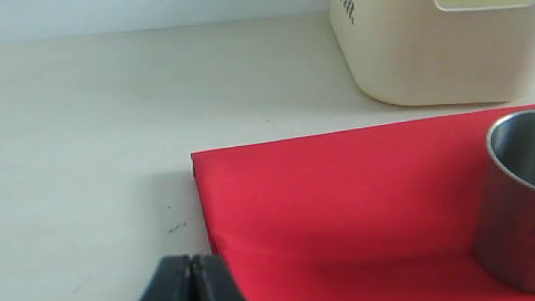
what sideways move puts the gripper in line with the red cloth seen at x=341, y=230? Right: 9.6 cm.
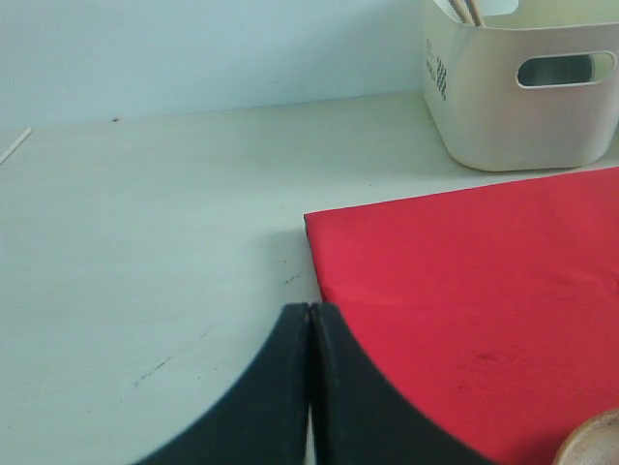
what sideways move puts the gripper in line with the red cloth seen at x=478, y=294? Right: 11.7 cm.
